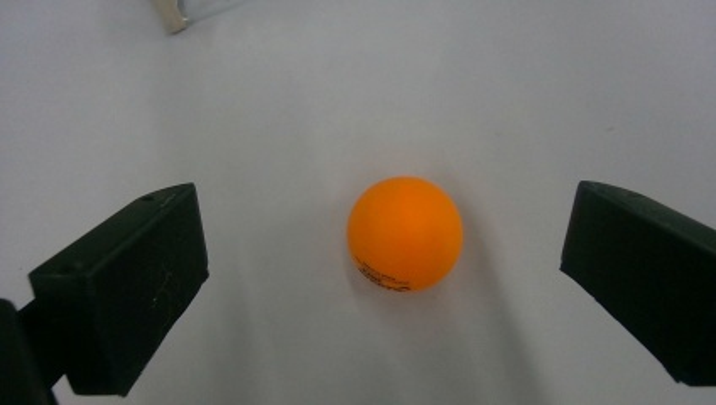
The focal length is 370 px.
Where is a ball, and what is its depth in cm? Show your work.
Pixel: (406, 233)
Endpoints: (363, 193), (445, 274)
Span in pixels = √((445 - 363)² + (274 - 193)²) = 115 px
Physical span ≈ 3.7 cm
Depth = focal length · physical span / span in pixels = 370 · 3.7 / 115 = 11.9 cm
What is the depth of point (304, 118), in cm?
16.6
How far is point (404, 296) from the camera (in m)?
0.144
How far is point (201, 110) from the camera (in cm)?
17.2
